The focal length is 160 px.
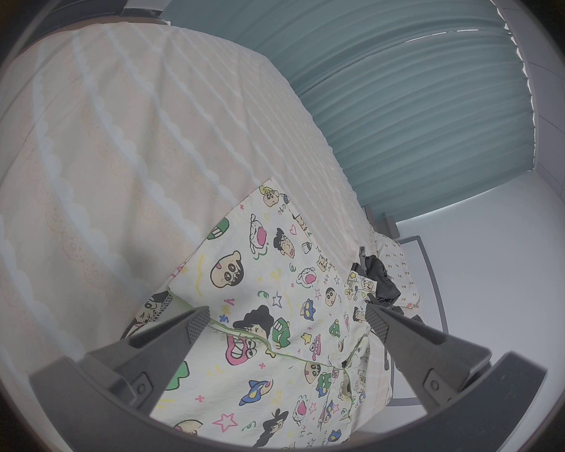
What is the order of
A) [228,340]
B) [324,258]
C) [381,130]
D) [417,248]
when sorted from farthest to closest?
[417,248] → [381,130] → [324,258] → [228,340]

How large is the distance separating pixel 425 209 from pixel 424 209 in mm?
16

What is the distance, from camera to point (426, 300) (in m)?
0.93

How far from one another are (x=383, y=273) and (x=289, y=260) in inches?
21.99

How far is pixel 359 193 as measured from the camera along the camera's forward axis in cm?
158.4

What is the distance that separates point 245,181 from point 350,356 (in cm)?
47.7

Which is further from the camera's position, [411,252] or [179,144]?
[411,252]

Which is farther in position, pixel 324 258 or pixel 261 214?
pixel 324 258

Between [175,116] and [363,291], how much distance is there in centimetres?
66.0

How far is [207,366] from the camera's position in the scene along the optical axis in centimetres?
10.8

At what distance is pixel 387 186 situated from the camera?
143.1cm

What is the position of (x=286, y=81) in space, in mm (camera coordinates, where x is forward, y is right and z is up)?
(838, 22, 940)

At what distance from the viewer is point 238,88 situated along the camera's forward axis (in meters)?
0.34

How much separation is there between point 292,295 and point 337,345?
19.4 centimetres

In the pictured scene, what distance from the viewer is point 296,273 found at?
0.936 ft

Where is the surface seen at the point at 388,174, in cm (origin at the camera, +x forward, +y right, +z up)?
(134.3, 102.3, 50.1)

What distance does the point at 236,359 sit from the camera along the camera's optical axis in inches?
5.18

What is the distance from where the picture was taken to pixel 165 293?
116mm

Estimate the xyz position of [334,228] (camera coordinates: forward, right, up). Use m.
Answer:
(0.541, 0.180, -0.007)

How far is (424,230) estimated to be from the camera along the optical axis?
1.40 meters

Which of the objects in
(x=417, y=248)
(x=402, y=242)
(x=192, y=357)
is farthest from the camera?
(x=402, y=242)

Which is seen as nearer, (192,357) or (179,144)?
(192,357)

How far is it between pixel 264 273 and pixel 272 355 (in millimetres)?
110
